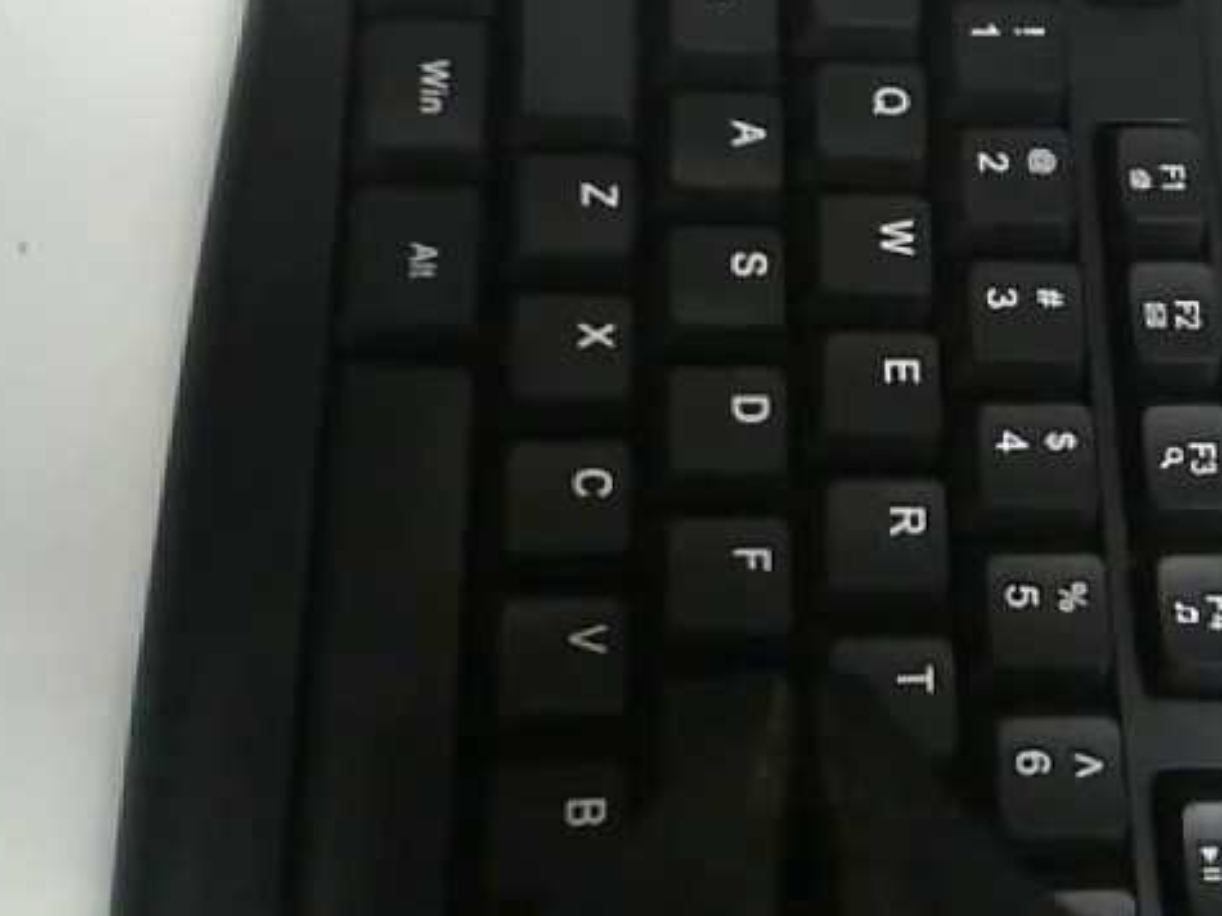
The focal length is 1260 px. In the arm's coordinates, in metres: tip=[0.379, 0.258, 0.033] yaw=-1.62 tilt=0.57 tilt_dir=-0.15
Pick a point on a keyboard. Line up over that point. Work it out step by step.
Keyboard: at (796, 297)
Spot straight below the gripper: (783, 821)
Gap right in the image: about 0.001 m
Gap up in the image: about 0.063 m
Image right, in the arm's axes = (cos(yaw), sin(yaw)) = (cos(-1.62), sin(-1.62)) = (-0.049, -0.999)
Image up, in the arm's axes = (-sin(yaw), cos(yaw)) = (0.999, -0.049)
Move = gap right * image right + gap up * image up = 0.001 * (-0.049, -0.999) + 0.063 * (0.999, -0.049) = (0.063, -0.004) m
New position = tip + move = (0.379, 0.258) + (0.063, -0.004) = (0.442, 0.254) m
Distance to move = sqrt(0.063^2 + (-0.004)^2) = 0.063 m
Lined up already (within 0.02 m)? 0.063 >= 0.02, so no
